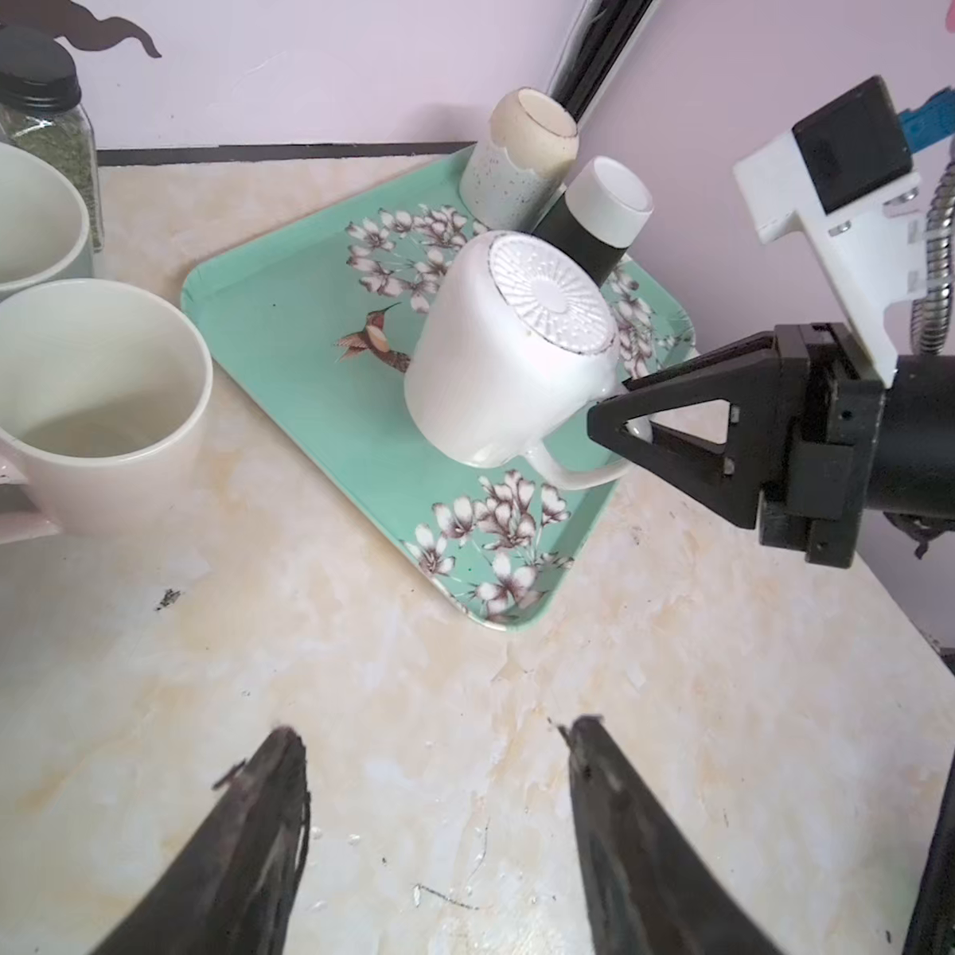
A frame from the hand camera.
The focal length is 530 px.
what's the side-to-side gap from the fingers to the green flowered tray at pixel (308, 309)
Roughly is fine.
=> left 8 centimeters
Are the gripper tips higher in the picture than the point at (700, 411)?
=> no
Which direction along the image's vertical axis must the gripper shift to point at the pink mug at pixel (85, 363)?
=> up
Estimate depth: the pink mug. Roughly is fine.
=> 24 centimeters
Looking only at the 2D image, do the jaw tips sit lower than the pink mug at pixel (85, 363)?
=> yes
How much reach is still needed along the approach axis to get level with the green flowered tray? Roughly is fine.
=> 33 centimeters
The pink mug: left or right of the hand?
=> left
